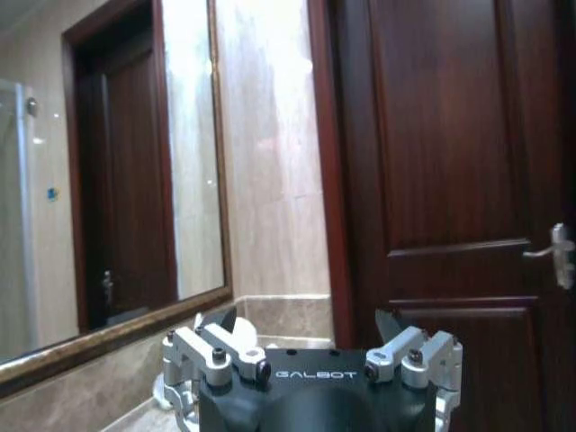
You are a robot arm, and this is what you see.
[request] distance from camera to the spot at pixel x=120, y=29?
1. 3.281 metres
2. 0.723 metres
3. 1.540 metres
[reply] 3
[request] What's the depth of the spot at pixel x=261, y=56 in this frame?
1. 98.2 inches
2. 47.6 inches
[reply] 2
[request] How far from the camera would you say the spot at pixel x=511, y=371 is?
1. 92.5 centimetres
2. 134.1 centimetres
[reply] 1
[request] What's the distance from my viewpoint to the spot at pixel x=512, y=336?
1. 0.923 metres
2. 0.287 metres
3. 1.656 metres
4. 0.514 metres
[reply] 1
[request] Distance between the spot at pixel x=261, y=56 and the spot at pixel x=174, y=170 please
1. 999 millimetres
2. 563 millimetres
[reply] 2
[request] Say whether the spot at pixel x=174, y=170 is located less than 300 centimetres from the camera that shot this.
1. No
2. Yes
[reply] 2
